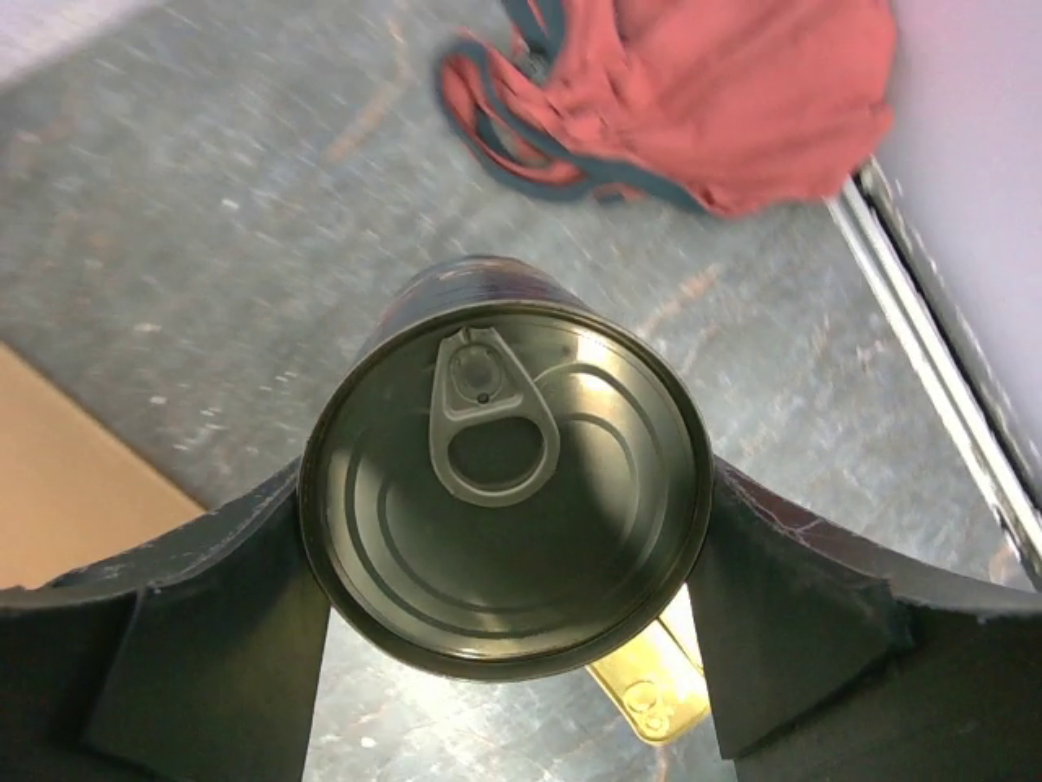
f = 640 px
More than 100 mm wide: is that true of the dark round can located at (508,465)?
no

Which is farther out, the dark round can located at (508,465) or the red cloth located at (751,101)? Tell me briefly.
Looks like the red cloth.

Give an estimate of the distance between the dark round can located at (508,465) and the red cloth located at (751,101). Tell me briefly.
Approximately 371 mm.

